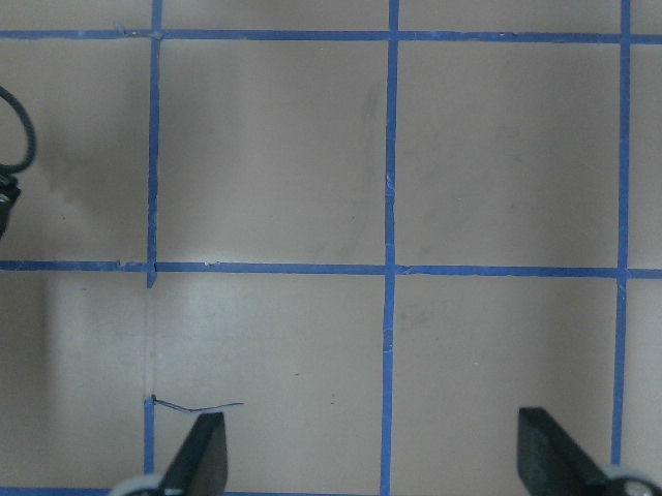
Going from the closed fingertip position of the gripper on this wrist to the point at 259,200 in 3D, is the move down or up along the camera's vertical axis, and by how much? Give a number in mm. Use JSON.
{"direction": "up", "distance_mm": 106}

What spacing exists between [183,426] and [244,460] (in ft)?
0.24

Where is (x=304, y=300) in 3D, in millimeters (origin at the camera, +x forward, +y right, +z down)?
(496, -34, 57)

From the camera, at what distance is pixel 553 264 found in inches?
19.41

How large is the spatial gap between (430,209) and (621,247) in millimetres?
200

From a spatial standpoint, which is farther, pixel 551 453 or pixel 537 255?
pixel 537 255

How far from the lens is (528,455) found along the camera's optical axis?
0.14m

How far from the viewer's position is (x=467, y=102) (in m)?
0.49

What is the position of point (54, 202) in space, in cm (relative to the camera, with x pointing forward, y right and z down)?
(49.7, -29.5, -4.5)

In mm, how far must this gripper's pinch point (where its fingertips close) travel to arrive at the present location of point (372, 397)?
353

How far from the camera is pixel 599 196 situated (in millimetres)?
491

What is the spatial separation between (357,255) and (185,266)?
17.9cm

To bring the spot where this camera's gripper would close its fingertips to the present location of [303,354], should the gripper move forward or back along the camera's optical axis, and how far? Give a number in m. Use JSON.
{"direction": "forward", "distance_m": 0.338}

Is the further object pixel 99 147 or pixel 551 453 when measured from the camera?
pixel 99 147

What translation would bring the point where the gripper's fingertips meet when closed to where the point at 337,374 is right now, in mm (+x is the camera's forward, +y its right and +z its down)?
(338, -10, 75)

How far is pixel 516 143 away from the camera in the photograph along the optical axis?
1.612ft

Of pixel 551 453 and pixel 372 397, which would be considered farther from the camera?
pixel 372 397

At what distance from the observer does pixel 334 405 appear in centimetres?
49.8

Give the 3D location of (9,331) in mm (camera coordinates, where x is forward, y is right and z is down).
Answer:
(500, -344, 91)

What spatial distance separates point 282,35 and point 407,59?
130 millimetres

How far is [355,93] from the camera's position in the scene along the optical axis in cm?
49.2

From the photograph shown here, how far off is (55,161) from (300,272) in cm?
28.0

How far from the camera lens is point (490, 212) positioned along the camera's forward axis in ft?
1.62

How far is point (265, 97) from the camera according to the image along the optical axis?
49.3 cm

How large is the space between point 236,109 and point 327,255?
178 mm
